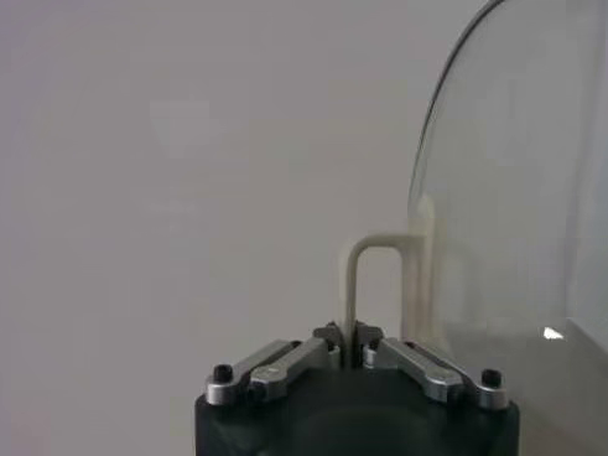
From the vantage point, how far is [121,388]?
764 mm

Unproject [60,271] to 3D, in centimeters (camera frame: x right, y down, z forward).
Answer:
(-42.3, 7.7, 73.3)

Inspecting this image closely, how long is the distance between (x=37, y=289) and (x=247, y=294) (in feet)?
1.245

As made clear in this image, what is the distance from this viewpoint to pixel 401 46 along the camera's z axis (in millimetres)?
574

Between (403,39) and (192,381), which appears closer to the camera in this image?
(403,39)

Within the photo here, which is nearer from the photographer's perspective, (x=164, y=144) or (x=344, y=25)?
(x=344, y=25)

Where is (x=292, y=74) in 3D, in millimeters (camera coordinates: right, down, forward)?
(-15, -227, 607)

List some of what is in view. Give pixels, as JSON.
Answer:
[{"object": "glass disc", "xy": [551, 186]}]

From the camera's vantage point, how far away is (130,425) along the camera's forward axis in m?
0.779

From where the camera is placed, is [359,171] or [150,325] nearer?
[359,171]

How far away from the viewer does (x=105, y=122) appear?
662 millimetres

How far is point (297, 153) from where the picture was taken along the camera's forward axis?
0.628 meters

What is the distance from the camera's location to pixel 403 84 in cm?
58.4

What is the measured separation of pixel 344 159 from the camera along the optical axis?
0.618 metres

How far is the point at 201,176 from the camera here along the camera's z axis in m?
0.660

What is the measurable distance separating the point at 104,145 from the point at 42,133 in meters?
0.106

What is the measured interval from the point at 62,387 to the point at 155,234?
35.9 centimetres

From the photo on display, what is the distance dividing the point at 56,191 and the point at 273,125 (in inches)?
15.17
